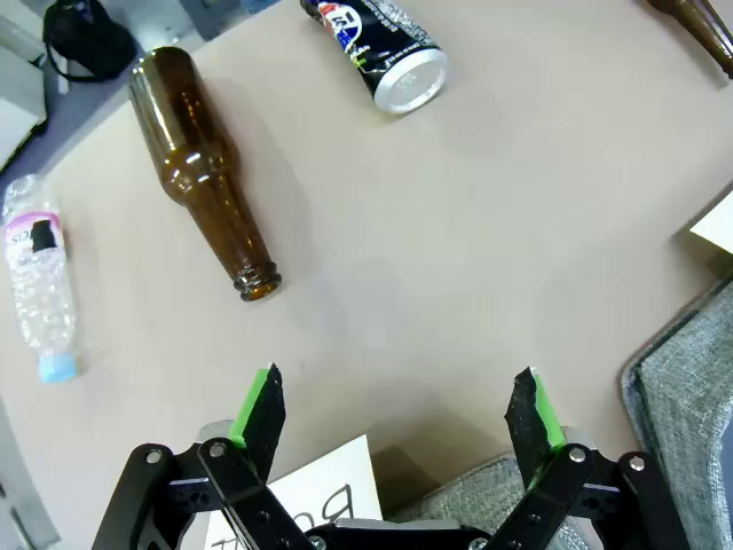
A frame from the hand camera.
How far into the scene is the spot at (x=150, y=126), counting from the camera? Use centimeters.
Around 22.1 cm

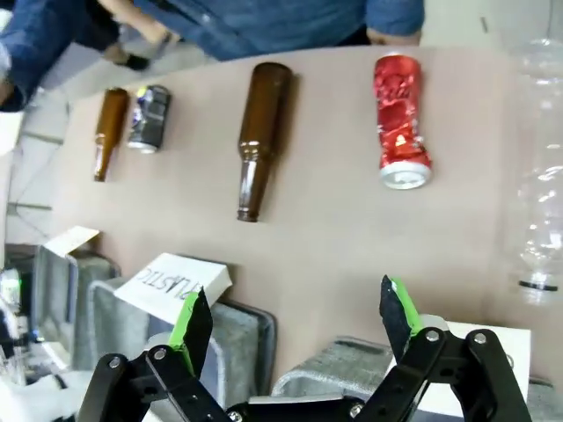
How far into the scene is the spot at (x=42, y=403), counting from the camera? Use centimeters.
Around 51.0 cm

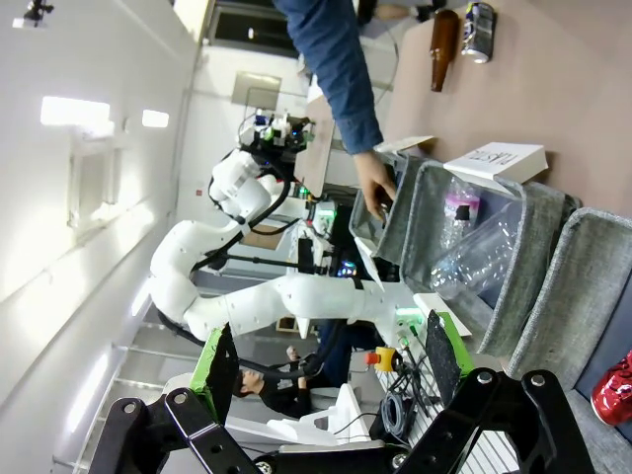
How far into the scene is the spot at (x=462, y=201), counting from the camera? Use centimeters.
Around 54.4 cm

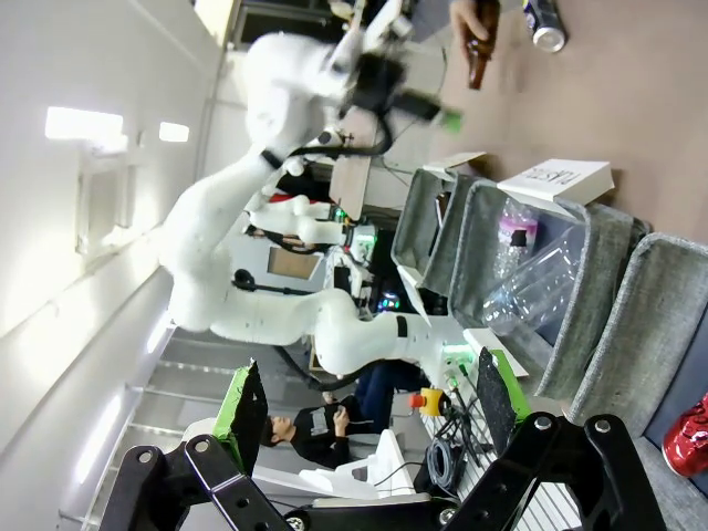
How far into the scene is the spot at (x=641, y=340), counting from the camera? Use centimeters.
Around 30.6 cm

